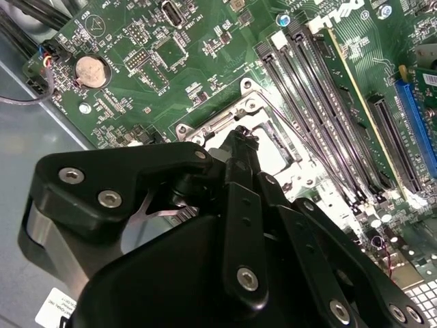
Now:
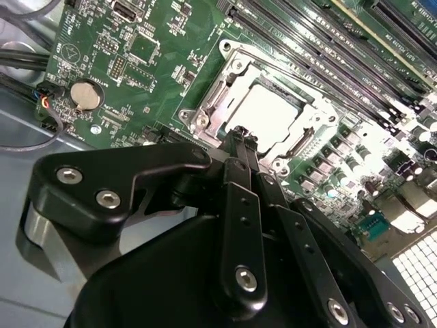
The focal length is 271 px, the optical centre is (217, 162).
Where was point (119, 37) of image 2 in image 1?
[152, 33]
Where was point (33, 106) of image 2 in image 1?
[22, 57]
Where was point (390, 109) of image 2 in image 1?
[357, 191]
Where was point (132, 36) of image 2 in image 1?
[165, 38]
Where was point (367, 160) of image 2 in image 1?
hidden
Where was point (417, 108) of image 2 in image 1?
[379, 198]
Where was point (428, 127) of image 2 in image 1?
[380, 217]
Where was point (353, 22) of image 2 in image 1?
[362, 109]
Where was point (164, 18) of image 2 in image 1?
[202, 36]
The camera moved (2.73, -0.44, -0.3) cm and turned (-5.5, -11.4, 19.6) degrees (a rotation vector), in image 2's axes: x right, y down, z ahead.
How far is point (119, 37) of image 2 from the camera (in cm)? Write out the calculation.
In image 1: (152, 33)
Lens distortion: small
Without the rotation = (152, 33) rotated by (5.5, 11.4, -19.6) degrees = (161, 27)
Disparity in x = 161 - 119 = 42 px
Pixels from centre = 161 - 217 = -56 px
Depth = (focal length * move right - pixels from centre * move ahead) / disparity = (271 * 2.73 - (-56) * (-0.3)) / 42 = (739.83 - 16.8) / 42 = 723.03 / 42 = 17.2 cm
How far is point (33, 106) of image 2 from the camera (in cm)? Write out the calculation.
In image 1: (22, 57)
Lens distortion: small
Without the rotation = (22, 57) rotated by (5.5, 11.4, -19.6) degrees = (65, 99)
Disparity in x = 65 - 33 = 32 px
Pixels from centre = 65 - 217 = -152 px
Depth = (focal length * move right - pixels from centre * move ahead) / disparity = (271 * 2.73 - (-152) * (-0.3)) / 32 = (739.83 - 45.6) / 32 = 694.23 / 32 = 21.7 cm
